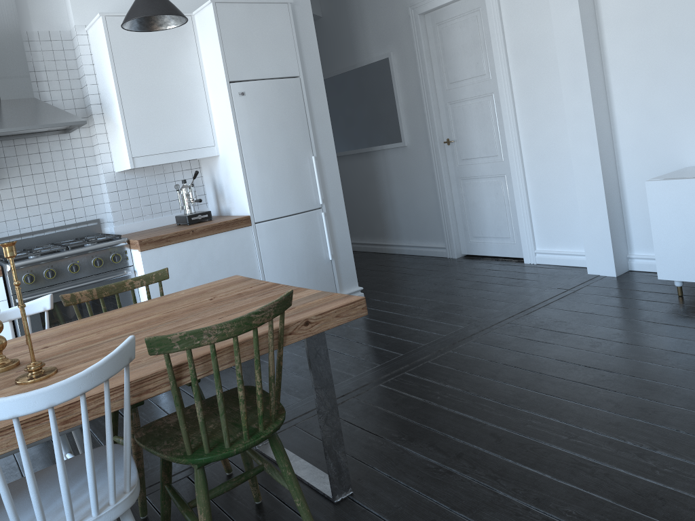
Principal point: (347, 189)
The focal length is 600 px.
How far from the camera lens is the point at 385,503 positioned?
6.77 ft

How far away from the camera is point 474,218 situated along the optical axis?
5602mm

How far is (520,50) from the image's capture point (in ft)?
15.8

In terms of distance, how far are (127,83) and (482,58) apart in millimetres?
2935

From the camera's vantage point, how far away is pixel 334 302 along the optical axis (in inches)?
80.4

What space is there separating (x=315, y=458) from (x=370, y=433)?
27 centimetres

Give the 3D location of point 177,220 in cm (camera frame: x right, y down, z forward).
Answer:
(-123, 22, 432)

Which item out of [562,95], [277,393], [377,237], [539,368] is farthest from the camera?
[377,237]

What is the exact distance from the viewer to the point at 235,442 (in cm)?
173

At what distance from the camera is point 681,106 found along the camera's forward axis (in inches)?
154

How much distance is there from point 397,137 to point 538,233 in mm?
1831

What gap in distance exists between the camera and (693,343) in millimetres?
2939

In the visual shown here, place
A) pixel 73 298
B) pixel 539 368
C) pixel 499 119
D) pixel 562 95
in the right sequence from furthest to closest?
1. pixel 499 119
2. pixel 562 95
3. pixel 539 368
4. pixel 73 298

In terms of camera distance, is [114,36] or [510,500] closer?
[510,500]

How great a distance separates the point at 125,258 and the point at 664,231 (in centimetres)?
334

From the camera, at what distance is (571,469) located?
2.07m

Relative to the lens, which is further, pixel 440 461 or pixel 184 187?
pixel 184 187

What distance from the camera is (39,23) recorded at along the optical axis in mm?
4197

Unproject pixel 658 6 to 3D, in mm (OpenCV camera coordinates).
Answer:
(2037, -1200, 3920)

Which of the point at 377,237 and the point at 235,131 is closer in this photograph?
the point at 235,131

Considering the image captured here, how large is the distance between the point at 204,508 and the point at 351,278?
3.07 m

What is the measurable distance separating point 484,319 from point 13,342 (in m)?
2.67

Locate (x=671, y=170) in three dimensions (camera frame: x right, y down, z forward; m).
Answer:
(2.19, -0.13, 4.03)
